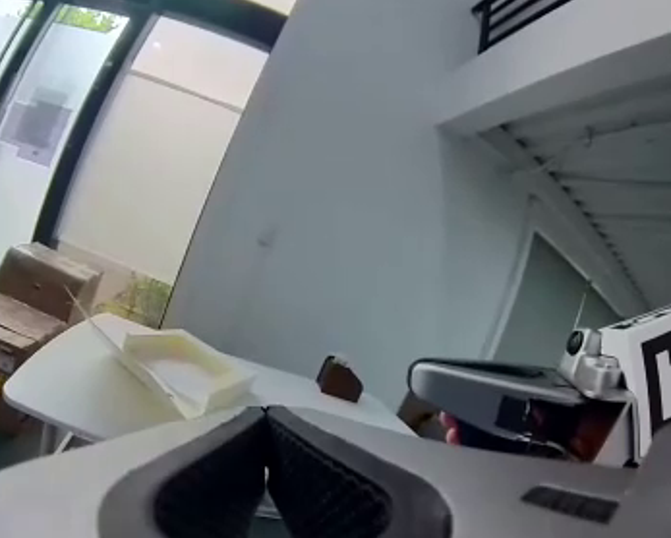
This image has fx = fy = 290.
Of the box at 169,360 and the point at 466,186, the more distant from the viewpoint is the point at 466,186.
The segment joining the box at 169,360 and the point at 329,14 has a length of 2.1 metres.
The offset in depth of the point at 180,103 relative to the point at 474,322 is -0.7 metres.
